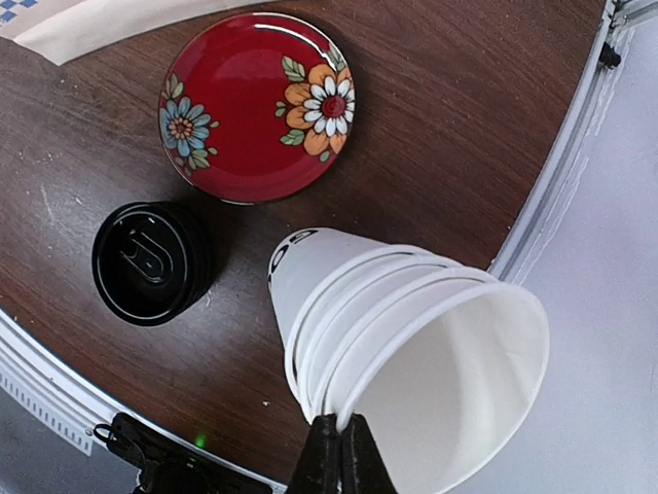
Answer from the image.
Depth-wise, of pixel x=411, y=243 and pixel x=120, y=253, the nearer is pixel x=120, y=253.
The depth of pixel x=109, y=74 is 0.249 meters.
The segment joining pixel x=109, y=74 and pixel x=151, y=172 has a length of 0.109 meters.
